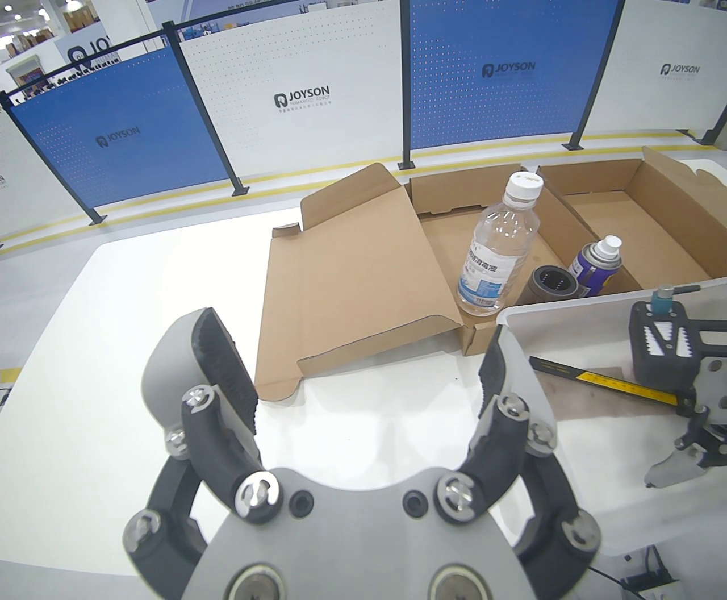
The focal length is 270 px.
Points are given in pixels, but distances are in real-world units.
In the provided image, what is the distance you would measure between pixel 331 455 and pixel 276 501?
265 mm

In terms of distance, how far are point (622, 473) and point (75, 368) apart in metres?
0.74

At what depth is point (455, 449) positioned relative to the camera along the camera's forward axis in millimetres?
286

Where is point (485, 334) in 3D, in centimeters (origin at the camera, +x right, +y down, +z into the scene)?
(14.5, 2.6, 30.6)

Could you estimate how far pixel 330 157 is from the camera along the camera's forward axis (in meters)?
2.25

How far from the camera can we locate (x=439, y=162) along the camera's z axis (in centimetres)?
225.3

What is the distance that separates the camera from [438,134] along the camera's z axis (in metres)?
2.15

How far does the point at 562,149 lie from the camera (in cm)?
218.9

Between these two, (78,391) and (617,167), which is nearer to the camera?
(78,391)

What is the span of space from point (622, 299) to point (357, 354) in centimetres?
28.0

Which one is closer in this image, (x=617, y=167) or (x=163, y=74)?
(x=617, y=167)

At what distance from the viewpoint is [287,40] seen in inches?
64.94

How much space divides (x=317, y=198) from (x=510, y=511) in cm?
51.8

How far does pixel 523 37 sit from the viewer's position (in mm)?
1649

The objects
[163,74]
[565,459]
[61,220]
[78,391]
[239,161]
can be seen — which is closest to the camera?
[565,459]

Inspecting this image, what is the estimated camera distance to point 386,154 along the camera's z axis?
2.26 metres

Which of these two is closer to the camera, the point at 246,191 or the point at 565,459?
the point at 565,459

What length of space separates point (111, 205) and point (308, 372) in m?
3.27

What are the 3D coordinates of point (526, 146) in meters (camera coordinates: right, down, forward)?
(1.444, -1.402, 2.228)

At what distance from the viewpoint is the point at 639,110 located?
76.87 inches

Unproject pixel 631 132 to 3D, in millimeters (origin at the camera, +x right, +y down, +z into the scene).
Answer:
(2355, -1539, 2102)

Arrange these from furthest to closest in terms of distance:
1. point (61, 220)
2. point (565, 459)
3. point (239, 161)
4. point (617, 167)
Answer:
point (61, 220) → point (239, 161) → point (617, 167) → point (565, 459)

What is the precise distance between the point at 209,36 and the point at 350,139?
1.11 metres
